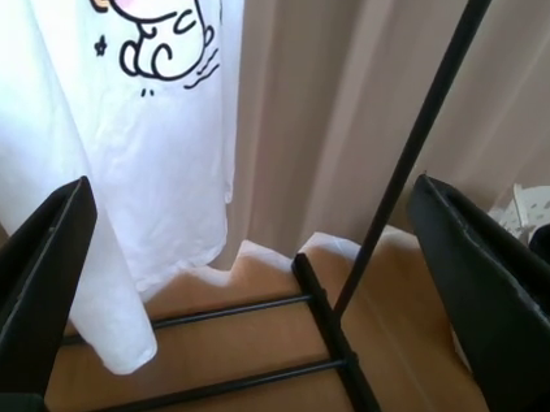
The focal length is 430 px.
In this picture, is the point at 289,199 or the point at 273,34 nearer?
the point at 273,34

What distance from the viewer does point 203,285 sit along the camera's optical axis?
99.6cm

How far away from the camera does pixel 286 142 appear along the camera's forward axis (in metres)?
0.85

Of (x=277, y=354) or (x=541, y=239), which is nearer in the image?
(x=541, y=239)

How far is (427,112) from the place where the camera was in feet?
1.89

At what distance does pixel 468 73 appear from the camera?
2.871 ft

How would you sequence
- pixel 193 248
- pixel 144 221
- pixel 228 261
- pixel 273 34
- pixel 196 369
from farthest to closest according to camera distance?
pixel 228 261
pixel 196 369
pixel 273 34
pixel 193 248
pixel 144 221

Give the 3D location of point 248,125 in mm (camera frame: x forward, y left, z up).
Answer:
(823, 53, 155)

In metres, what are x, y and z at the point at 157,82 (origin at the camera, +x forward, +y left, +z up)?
(0.408, 0.115, 0.121)

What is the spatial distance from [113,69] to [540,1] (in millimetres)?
751

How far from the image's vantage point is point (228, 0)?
18.08 inches

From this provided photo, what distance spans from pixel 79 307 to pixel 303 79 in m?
0.54

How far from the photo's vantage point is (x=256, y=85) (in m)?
0.77

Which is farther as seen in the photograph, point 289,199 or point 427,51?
point 289,199

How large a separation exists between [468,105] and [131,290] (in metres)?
0.79

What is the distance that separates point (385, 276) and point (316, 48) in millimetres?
623

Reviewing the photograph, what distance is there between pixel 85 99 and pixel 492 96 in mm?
819

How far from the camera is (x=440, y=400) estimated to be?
0.89 meters

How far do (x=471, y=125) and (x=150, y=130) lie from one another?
0.75 m

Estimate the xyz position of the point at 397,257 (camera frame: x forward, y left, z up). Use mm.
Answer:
(1162, -313, -136)

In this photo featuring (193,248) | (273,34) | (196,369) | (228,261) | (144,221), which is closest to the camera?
(144,221)

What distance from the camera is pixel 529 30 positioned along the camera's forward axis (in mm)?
813

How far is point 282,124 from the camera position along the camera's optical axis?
0.83m
